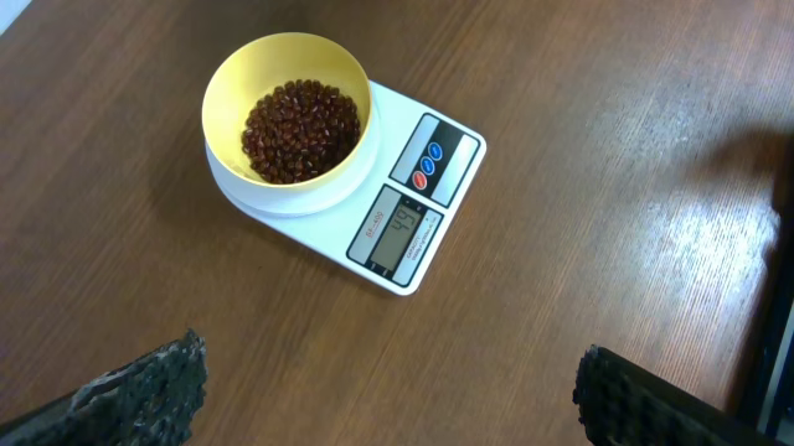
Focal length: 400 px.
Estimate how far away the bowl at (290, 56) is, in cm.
28.3
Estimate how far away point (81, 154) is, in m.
0.369
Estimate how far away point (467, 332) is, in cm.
32.2
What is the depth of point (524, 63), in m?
0.381
